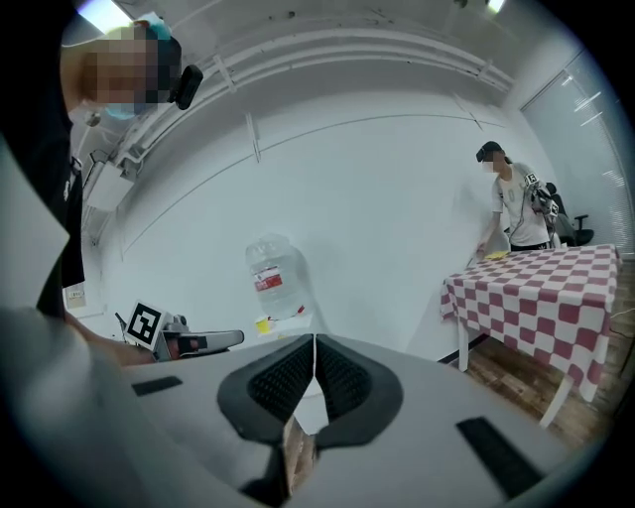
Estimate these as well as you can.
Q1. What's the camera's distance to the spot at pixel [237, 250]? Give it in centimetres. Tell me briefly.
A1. Its depth is about 103.5 cm.

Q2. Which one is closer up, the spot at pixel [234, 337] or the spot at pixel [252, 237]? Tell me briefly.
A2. Closer: the spot at pixel [234, 337]

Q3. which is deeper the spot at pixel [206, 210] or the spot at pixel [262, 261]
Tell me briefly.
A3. The spot at pixel [206, 210] is the farther one.

